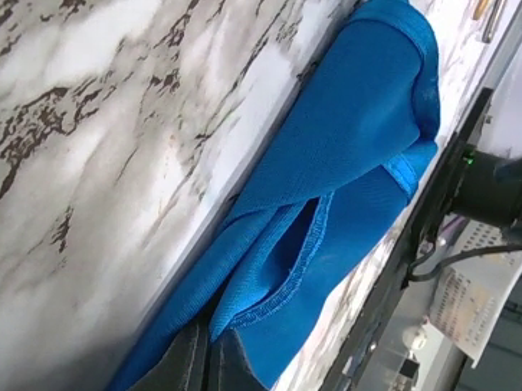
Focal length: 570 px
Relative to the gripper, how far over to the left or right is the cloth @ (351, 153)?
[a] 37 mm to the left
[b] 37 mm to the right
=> b
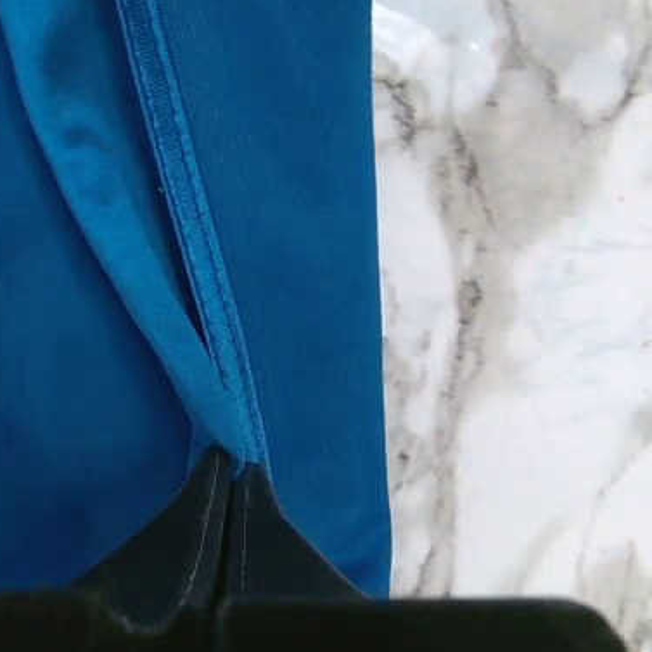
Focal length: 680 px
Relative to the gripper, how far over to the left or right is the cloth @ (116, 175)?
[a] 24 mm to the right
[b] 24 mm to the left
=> b
